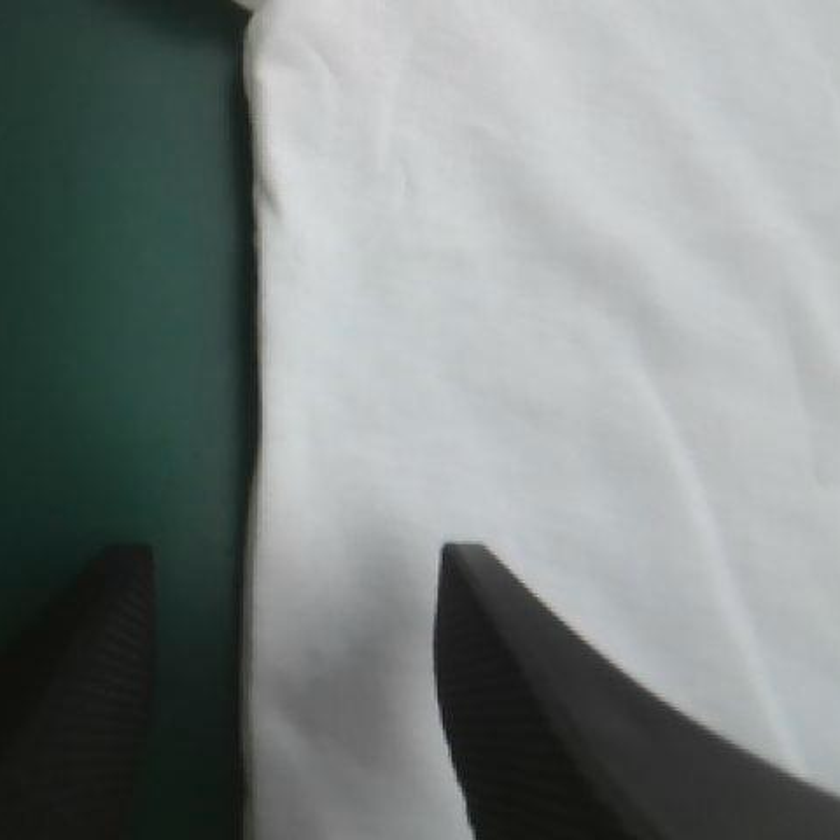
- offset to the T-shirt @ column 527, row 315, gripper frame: Right: 39mm, up: 28mm and forward: 44mm.
